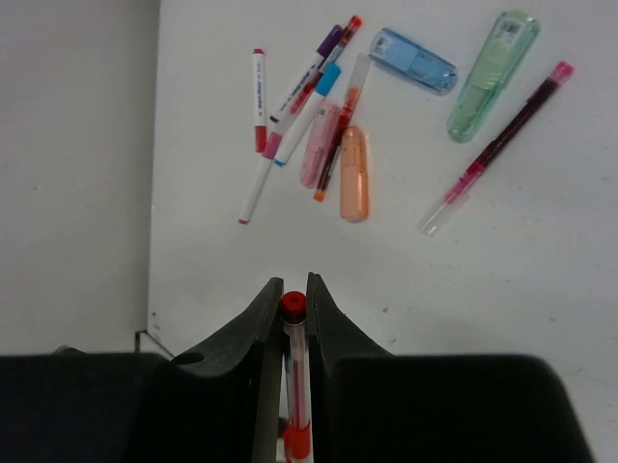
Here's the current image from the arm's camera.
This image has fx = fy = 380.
Input: need distance the surface at (117, 97) to the surface at (320, 129)
Output: 50.0 centimeters.
Input: Would you say the surface at (117, 97) sits under 30 centimeters away from the camera? (Y/N)
Output: N.
Input: Determine whether the surface at (184, 337) is positioned at a distance of less than 200 centimeters from the camera. (Y/N)
Output: Y.
Input: The surface at (328, 141) closer than 56 centimeters to the lens? (Y/N)
Output: Y.
Input: Camera-to-surface at (335, 17) range?
Output: 36.5 centimeters.
Input: What's the camera depth reading for the surface at (356, 258)?
Output: 35.6 centimeters.
